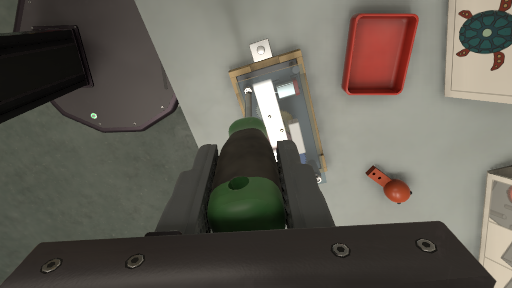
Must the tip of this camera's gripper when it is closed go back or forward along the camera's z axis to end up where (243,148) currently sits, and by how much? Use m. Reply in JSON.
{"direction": "back", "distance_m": 0.021}

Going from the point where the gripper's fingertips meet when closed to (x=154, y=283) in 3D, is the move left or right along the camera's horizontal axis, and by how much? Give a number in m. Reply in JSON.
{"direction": "left", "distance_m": 0.018}

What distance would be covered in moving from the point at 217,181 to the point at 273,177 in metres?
0.025

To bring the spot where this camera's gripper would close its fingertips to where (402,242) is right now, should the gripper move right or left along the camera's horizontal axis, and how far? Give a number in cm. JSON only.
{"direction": "right", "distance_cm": 4.1}

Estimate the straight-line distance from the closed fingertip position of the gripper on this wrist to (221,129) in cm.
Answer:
22.0

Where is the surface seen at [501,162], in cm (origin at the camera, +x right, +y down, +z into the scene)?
(35.9, 2.7, 40.8)

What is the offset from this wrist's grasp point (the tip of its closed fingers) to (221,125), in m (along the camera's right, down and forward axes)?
(-0.042, -0.033, 0.211)

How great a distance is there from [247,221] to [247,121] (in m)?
0.089

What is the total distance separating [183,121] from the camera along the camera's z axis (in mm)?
1220

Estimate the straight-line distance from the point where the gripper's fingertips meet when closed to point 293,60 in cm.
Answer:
20.3

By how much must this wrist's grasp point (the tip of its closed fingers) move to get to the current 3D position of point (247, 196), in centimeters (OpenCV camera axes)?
(0.1, 1.2, -5.7)

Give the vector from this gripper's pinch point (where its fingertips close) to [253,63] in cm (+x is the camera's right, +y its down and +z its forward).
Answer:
(0.2, -10.5, 17.2)

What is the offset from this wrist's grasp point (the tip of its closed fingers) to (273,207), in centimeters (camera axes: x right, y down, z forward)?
(1.1, 1.7, -5.6)

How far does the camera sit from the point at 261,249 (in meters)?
0.070

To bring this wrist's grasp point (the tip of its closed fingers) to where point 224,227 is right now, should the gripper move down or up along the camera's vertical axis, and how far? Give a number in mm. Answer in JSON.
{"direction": "down", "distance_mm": 25}

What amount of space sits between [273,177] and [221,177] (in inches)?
0.90

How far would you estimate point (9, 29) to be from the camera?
3.444ft

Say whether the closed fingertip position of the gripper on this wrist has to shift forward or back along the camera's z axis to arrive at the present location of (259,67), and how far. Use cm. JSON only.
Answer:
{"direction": "forward", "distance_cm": 17.4}

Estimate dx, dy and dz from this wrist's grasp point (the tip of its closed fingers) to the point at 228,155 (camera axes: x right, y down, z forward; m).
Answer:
(-0.009, -0.002, -0.025)

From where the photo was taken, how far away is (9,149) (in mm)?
1262
